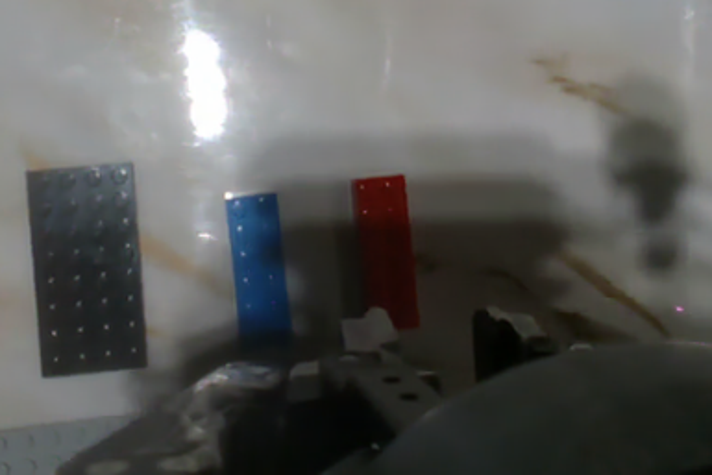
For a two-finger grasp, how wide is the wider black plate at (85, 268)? 3.3cm
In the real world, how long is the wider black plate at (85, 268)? 6.4cm
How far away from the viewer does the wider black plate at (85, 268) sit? 26.0cm
